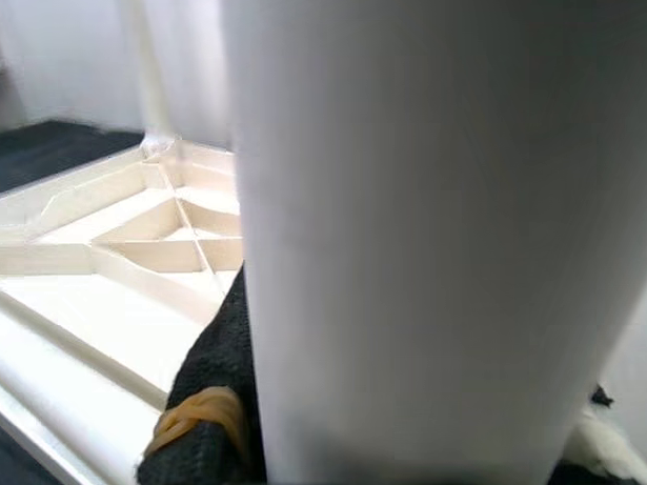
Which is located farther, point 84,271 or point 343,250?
point 84,271

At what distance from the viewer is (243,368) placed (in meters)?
0.077

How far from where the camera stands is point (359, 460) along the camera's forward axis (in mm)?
72

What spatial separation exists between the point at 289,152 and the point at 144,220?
0.369 metres

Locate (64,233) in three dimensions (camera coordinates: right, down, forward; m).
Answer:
(-0.234, -0.009, 0.384)

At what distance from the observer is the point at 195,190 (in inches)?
18.89

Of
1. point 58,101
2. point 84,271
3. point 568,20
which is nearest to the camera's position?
point 568,20

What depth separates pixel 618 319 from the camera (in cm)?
6.2

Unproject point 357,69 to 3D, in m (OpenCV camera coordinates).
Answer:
(0.004, -0.019, 0.047)

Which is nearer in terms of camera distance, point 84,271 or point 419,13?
point 419,13

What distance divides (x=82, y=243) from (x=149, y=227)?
6.1 centimetres

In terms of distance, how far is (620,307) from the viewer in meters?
0.061

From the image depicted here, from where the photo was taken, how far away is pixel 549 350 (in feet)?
0.195

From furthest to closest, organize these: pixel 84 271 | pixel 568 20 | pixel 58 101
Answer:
1. pixel 58 101
2. pixel 84 271
3. pixel 568 20

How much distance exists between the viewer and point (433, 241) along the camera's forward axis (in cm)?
5.2

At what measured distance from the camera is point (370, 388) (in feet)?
0.212

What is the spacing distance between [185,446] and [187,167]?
1.547 feet

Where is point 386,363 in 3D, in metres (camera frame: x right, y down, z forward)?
(0.009, 0.017, 0.062)

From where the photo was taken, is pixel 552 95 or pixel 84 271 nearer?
pixel 552 95

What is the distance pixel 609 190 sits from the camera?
0.165 feet

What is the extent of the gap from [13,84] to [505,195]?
1087mm
